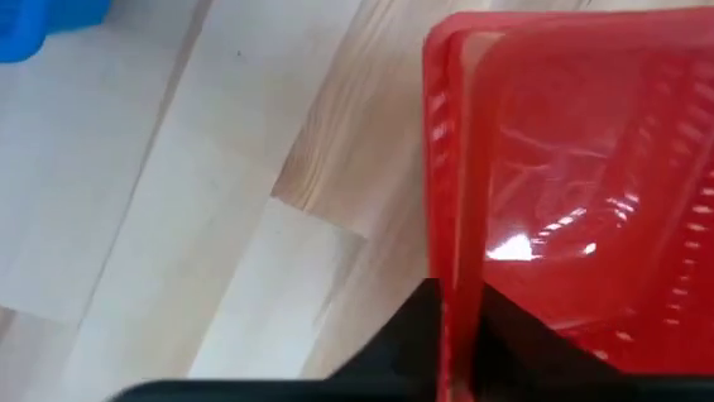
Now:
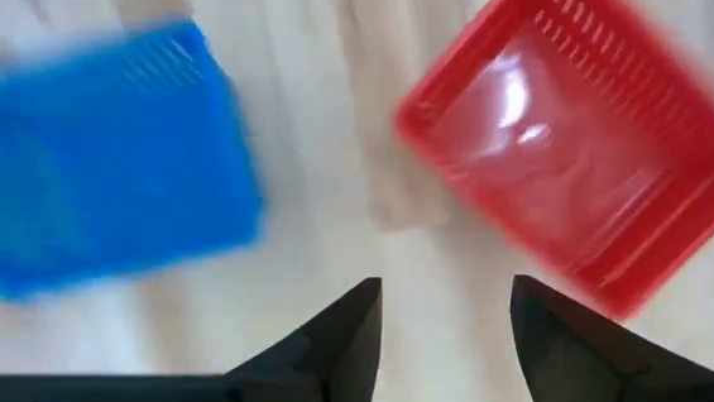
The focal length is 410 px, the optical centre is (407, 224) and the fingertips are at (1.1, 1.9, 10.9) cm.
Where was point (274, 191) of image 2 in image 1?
[121, 22]
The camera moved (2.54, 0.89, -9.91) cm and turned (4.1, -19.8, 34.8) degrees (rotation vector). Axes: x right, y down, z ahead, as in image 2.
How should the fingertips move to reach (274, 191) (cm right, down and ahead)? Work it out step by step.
Match in image 1: (121, 22)
Lens distortion: too large to triangulate
Depth by eye ≈ 26.7 cm
Right of the camera = (x − centre x) × depth / focal length = (274 − 407) × 26.7 / 410 = -8.7 cm
Down from the camera = (y − centre y) × depth / focal length = (191 − 224) × 26.7 / 410 = -2.1 cm
From the fingertips = (right, down, depth) − fingertips = (-8.7, -2.1, 26.7) − (1.1, 1.9, 10.9) = (-9.8, -4.0, 15.8) cm
Between the fingers? no
